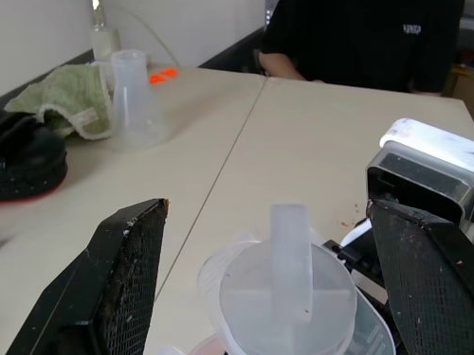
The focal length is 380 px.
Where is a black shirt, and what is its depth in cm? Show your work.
Pixel: (371, 19)
Endpoints: (276, 5), (458, 27)
Span in pixels = sqrt((458 - 276)^2 + (27 - 5)^2) = 183 px
Actual span ≈ 47.5 cm
Depth = focal length * actual span / span in pixels = 380 * 47.5 / 183 = 98.6 cm
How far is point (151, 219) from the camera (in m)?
0.091
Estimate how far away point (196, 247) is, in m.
0.402
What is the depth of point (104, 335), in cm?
6.2
